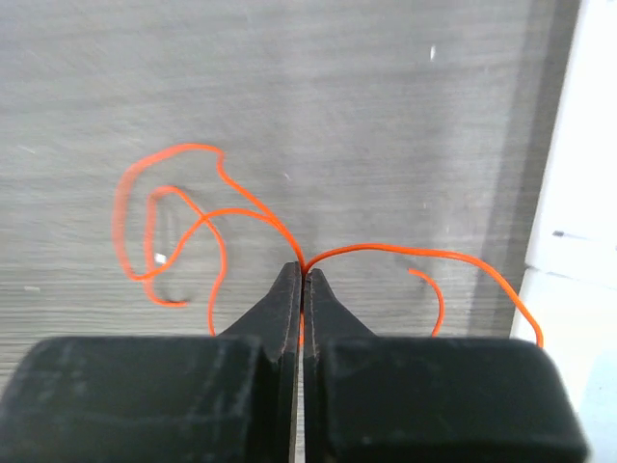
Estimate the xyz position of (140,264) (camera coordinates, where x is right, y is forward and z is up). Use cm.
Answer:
(-9.2, 20.3, -1.8)

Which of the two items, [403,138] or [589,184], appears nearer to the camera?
[589,184]

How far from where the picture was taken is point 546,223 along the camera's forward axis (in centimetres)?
15.0

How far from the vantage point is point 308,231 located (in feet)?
0.627

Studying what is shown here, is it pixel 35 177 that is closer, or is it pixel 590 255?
pixel 590 255

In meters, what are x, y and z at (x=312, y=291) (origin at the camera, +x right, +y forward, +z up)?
(0.001, 0.113, -0.018)

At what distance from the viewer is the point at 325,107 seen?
0.185 meters

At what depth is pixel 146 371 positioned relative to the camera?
33 mm

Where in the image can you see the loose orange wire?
(376,249)

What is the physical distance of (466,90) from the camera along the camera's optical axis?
0.580 feet

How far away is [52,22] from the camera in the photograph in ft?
0.640

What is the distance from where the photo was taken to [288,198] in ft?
0.626

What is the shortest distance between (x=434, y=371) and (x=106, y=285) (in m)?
0.213

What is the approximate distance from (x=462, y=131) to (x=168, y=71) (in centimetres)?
14.9

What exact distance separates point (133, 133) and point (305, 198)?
0.096 m

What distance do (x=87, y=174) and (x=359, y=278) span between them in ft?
0.508

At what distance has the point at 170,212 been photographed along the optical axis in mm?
198

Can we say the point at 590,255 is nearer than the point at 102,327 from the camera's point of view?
Yes
